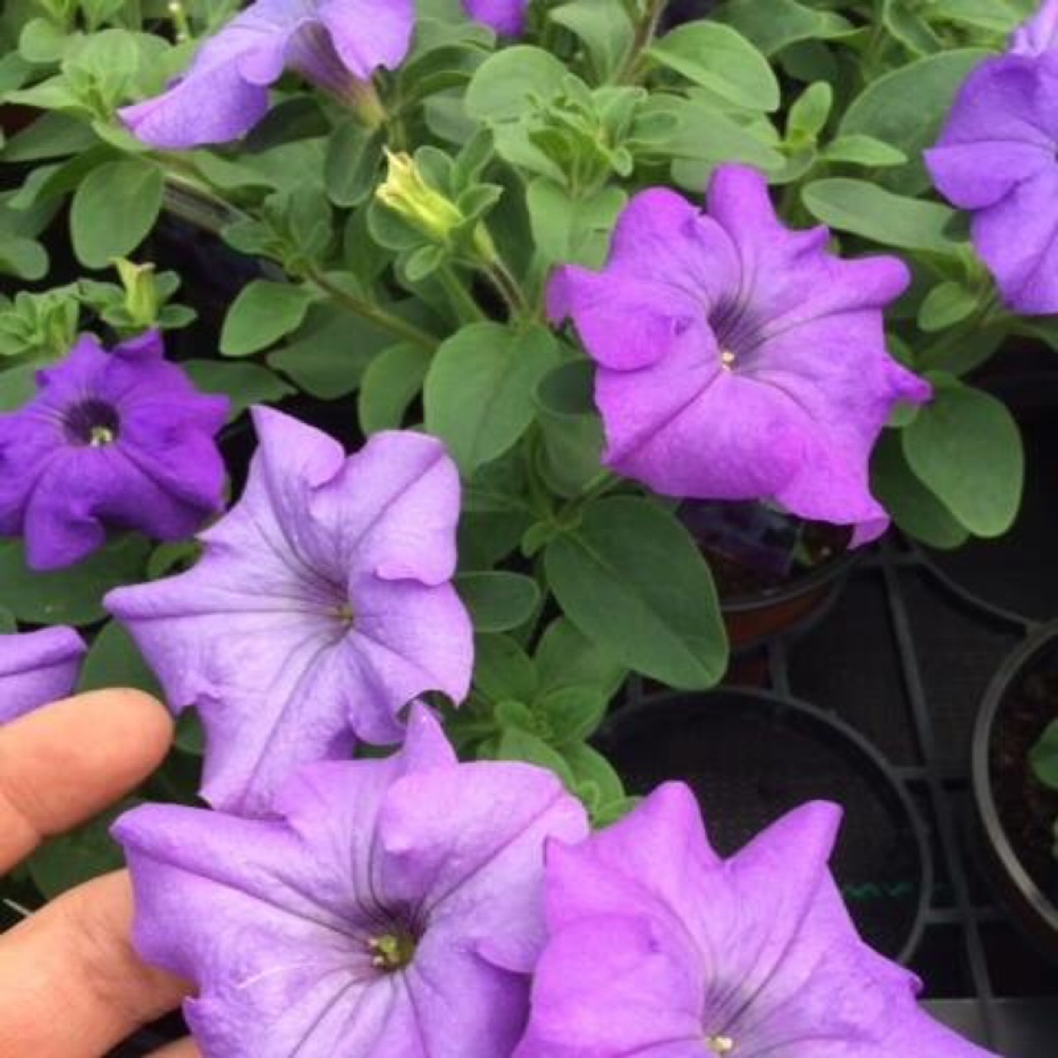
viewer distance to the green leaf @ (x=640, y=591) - 20 in
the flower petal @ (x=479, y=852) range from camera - 17 in
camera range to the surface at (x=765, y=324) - 19 in
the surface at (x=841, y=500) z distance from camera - 18 in
